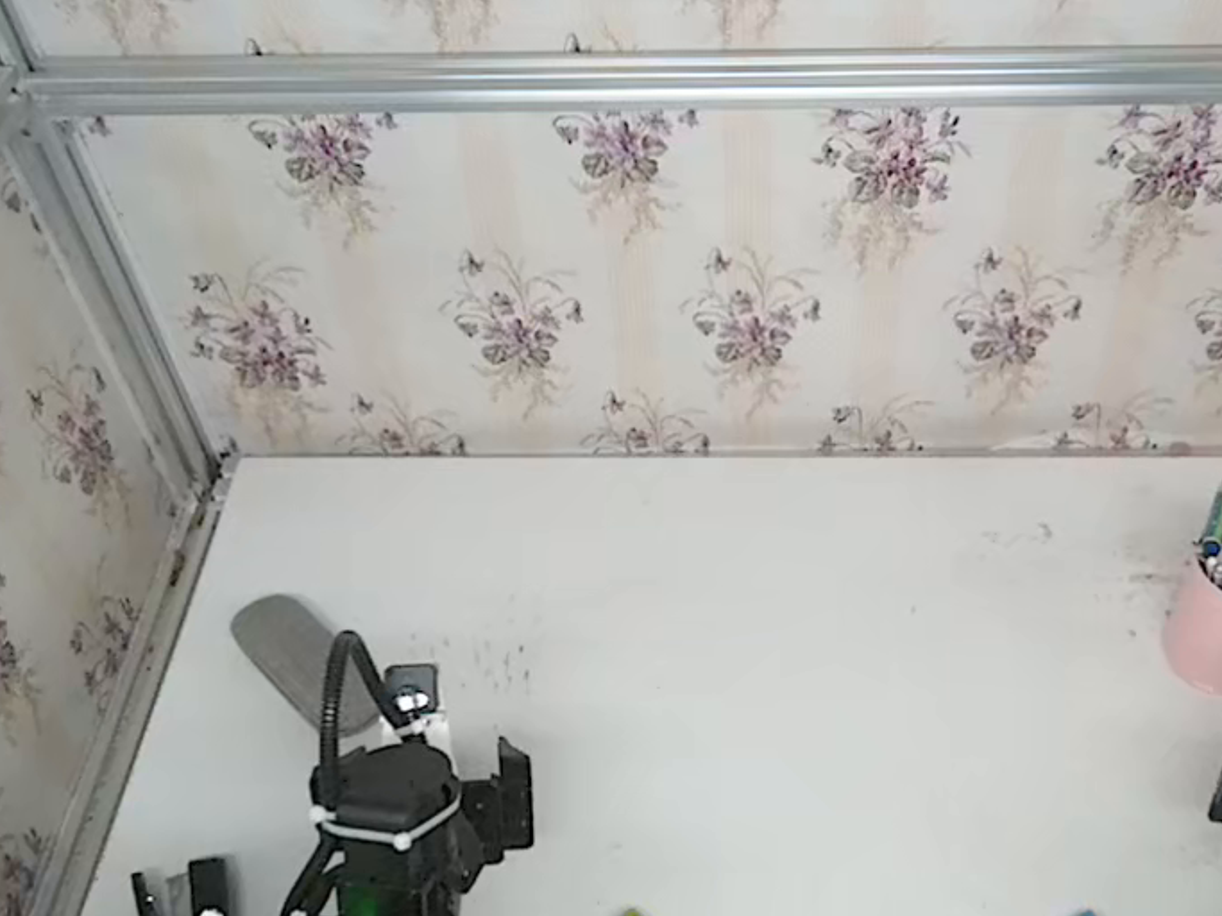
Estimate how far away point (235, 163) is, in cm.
102.3
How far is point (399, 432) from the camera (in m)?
1.228
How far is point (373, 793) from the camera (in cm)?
71.1
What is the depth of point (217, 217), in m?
1.056
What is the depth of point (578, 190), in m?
1.059
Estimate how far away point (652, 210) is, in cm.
107.4
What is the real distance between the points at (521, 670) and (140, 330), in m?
0.441
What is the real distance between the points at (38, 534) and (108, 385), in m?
0.157
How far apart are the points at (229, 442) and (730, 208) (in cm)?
53.7
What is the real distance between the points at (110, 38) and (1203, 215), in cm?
85.0
